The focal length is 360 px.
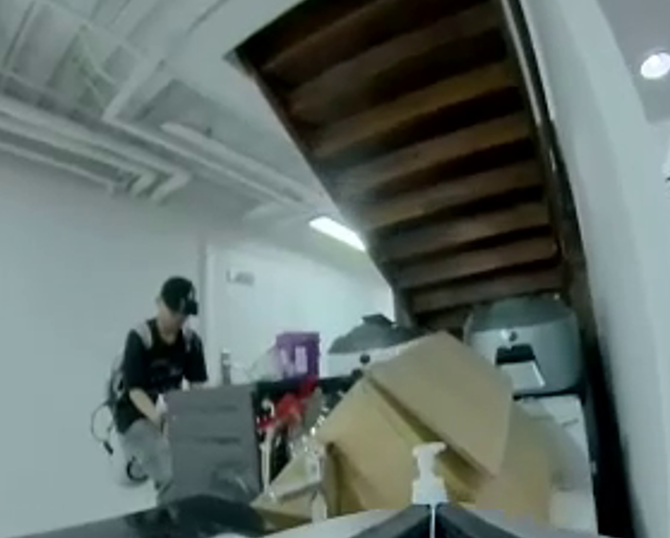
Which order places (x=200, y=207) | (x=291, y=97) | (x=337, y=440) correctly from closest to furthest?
(x=337, y=440) < (x=291, y=97) < (x=200, y=207)

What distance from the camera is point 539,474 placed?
0.619 metres

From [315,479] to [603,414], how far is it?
1899 mm

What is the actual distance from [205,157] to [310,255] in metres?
1.986

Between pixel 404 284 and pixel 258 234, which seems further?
pixel 258 234

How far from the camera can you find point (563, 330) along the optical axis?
1.334 meters

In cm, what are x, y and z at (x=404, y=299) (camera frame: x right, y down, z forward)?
(56.1, 24.2, 292.8)

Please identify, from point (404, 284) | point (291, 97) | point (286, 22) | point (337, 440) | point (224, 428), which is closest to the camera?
point (337, 440)

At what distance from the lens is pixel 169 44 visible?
165.3cm

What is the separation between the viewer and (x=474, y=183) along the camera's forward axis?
2.039m

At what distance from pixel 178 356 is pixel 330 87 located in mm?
1619

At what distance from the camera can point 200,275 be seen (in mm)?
3136

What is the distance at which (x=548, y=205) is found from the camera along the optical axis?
1879 mm

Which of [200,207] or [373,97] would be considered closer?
[373,97]

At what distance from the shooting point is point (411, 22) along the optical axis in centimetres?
161.6

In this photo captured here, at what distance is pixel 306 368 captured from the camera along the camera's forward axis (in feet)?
4.251

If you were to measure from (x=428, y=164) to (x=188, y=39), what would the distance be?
1.391 metres

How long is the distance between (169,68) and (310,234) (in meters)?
2.746

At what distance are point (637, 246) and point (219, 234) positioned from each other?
10.768 ft

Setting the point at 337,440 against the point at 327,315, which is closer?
the point at 337,440

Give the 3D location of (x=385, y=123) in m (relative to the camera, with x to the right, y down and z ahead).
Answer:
(0.249, -0.802, 1.953)

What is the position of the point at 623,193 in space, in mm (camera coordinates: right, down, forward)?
(588, -183, 605)

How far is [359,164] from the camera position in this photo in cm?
230.2
